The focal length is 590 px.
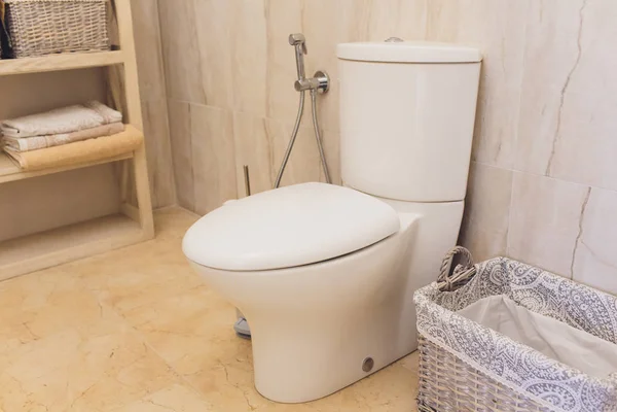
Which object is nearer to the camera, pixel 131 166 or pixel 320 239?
pixel 320 239

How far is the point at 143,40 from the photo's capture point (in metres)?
2.23

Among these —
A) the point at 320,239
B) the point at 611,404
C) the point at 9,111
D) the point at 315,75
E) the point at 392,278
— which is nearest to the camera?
the point at 611,404

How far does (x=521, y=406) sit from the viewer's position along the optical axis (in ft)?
3.16

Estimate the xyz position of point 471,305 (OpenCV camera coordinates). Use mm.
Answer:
(335, 204, 1213)

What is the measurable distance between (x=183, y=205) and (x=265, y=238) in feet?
4.70

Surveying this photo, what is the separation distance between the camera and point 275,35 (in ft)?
5.78

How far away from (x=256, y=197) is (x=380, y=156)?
29 cm

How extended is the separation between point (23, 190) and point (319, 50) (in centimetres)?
117

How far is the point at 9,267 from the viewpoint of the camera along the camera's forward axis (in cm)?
186

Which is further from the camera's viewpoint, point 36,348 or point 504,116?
point 36,348

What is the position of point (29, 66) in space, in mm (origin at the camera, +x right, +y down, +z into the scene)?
(-816, -407, 1727)

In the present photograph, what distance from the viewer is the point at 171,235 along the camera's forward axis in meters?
2.18

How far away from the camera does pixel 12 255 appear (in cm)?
194

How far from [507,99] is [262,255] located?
23.8 inches

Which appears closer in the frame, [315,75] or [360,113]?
[360,113]

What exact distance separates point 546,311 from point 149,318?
3.34ft

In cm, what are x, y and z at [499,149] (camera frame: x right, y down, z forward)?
(41, -12, 126)

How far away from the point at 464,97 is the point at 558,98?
0.18m

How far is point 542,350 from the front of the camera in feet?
3.83

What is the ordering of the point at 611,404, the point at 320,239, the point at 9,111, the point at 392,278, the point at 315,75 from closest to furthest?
the point at 611,404 → the point at 320,239 → the point at 392,278 → the point at 315,75 → the point at 9,111

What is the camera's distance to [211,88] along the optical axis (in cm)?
210

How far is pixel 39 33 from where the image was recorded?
1734 mm
